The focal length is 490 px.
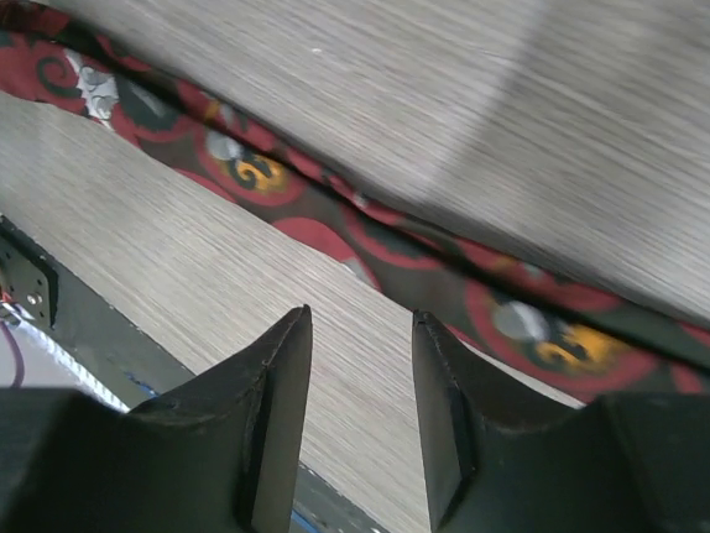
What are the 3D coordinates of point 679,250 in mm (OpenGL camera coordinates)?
(112, 6, -162)

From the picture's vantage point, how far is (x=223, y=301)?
0.993 feet

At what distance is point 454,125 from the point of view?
0.184 meters

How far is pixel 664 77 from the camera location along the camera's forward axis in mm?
144

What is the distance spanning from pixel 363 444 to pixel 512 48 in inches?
9.03

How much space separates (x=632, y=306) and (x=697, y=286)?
2.1 centimetres

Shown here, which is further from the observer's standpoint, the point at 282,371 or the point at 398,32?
the point at 398,32

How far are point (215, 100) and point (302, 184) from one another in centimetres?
6.2

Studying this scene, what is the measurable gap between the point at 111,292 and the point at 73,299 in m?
0.063

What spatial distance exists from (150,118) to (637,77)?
212mm

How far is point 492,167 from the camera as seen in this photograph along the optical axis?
18.3 cm

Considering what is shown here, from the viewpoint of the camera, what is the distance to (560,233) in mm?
180

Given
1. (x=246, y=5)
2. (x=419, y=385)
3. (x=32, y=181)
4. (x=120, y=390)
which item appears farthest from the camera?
(x=120, y=390)

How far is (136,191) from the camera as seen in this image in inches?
11.87

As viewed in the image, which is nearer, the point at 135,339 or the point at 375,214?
the point at 375,214

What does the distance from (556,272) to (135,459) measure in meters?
0.174

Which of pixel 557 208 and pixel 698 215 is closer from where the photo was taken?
pixel 698 215

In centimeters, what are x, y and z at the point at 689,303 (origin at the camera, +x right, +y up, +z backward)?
(11.9, -1.3, -16.7)

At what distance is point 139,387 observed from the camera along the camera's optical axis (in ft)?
1.345

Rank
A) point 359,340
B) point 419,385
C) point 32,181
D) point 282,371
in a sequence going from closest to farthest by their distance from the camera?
point 282,371, point 419,385, point 359,340, point 32,181

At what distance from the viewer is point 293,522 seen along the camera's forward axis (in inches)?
14.72

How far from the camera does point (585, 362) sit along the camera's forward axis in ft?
0.599

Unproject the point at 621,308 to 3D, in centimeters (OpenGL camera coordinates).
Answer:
(9.7, -1.5, -17.3)
